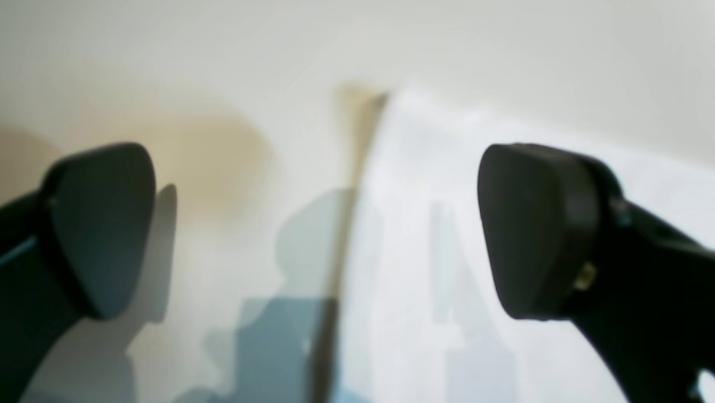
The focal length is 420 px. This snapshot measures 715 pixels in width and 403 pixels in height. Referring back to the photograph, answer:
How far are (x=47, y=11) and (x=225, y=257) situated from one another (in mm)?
110

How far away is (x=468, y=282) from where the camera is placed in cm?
17.2

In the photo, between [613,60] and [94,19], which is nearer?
[94,19]

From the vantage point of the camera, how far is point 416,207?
169 millimetres

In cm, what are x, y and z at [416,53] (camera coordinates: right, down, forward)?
(2.5, -6.3, 17.8)

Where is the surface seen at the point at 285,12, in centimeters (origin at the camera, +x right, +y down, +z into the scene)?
(-2.9, -7.6, 16.4)

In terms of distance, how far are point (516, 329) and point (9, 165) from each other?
198mm

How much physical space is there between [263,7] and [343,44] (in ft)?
0.115

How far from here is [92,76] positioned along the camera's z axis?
142mm

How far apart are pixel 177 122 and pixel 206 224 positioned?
39mm

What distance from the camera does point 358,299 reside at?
0.521ft

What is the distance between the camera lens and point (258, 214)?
152 millimetres

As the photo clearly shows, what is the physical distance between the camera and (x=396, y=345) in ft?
0.527

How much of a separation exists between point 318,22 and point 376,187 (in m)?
0.071

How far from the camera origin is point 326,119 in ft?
0.538

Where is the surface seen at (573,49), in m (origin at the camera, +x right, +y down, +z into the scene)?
(0.100, -0.071, 0.200)

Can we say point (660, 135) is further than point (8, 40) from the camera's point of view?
Yes

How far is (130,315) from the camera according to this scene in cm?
13.6

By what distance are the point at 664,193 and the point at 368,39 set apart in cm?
15.5

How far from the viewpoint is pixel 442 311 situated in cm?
16.7
